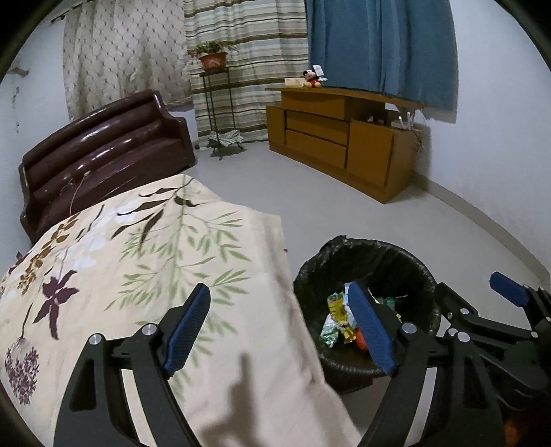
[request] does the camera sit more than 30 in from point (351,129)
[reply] Yes
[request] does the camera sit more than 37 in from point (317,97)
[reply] Yes
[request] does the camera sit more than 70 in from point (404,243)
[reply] No
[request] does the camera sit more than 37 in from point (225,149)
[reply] Yes
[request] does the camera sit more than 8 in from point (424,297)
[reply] Yes
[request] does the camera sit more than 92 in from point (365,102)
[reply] No
